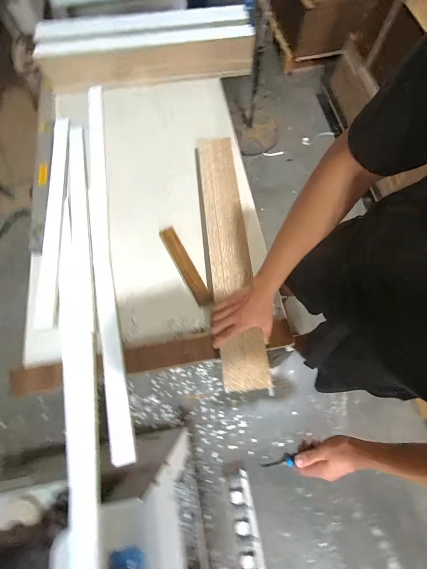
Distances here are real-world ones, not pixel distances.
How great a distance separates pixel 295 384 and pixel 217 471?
1.951 ft

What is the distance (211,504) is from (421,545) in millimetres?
984

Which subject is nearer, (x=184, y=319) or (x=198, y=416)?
(x=184, y=319)

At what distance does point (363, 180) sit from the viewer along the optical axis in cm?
35.3

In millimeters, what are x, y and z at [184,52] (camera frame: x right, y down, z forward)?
(-102, -820, 863)

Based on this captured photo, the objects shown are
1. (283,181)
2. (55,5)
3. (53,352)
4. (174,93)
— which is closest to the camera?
(53,352)

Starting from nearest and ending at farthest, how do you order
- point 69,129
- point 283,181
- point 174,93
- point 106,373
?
point 106,373
point 69,129
point 174,93
point 283,181

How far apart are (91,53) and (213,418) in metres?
1.63

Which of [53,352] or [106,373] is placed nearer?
[106,373]

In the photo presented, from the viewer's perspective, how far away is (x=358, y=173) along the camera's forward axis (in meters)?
0.35

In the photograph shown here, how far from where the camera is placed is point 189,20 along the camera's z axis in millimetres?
849

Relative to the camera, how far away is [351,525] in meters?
1.16

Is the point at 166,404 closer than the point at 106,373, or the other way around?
the point at 106,373

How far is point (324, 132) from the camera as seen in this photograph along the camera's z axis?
1858 mm

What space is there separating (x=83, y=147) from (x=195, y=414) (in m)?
1.31

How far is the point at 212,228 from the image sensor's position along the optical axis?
2.280 feet

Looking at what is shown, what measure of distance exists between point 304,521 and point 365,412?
604mm

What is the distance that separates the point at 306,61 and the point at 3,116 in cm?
230.0

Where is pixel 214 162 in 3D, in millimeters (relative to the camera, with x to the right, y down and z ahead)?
(2, -388, 775)

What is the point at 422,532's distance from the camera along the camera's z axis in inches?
44.89

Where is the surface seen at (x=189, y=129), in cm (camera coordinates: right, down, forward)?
(-10.6, -69.8, 109.9)

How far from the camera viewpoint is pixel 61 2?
1105 millimetres

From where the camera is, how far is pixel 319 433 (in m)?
1.24
